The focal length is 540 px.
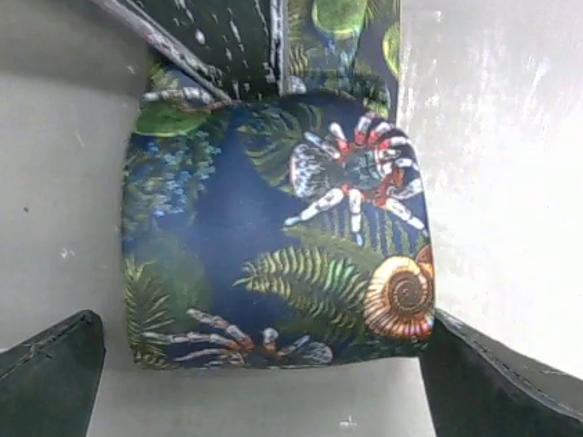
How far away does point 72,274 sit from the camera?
148 mm

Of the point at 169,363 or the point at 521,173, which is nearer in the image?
the point at 169,363

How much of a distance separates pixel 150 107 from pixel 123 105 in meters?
0.030

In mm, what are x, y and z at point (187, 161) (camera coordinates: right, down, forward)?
(-22, -12, 111)

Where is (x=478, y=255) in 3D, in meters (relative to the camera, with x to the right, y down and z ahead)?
(0.056, 0.011, 0.166)

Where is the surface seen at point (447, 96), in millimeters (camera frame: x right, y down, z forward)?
(46, -36, 166)

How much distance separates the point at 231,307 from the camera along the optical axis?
0.107m

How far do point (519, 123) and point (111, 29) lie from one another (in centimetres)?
12.3

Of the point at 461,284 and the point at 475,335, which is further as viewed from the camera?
the point at 461,284

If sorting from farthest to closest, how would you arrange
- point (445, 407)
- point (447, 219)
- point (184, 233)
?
point (447, 219) → point (445, 407) → point (184, 233)

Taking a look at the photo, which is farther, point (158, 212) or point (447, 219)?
point (447, 219)

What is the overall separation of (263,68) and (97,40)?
52mm

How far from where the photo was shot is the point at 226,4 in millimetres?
124

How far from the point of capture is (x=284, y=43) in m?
0.134

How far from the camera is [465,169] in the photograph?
6.53 inches

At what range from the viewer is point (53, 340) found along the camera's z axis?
11.3cm

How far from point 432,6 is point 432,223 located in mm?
64

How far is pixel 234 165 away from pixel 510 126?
97 millimetres

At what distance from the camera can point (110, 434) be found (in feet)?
0.486

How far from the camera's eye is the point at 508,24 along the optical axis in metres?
0.169

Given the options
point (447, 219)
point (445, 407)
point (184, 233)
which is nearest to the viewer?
point (184, 233)

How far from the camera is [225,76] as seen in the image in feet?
0.436

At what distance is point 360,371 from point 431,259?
0.060 m
